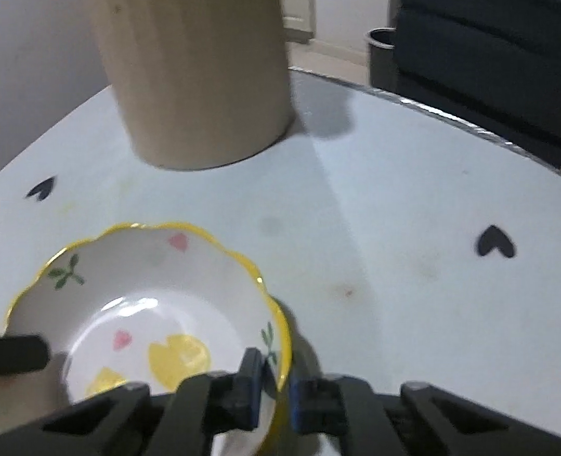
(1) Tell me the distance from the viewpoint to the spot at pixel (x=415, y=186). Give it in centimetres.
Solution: 26.5 centimetres
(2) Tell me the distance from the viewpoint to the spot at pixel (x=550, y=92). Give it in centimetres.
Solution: 50.7 centimetres
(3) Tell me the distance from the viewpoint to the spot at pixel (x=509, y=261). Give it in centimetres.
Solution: 21.8 centimetres
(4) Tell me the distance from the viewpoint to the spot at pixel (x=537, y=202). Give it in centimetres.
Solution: 24.9 centimetres
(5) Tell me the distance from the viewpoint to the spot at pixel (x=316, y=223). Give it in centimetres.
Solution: 24.9 centimetres
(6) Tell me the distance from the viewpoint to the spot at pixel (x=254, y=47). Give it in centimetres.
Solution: 22.8 centimetres
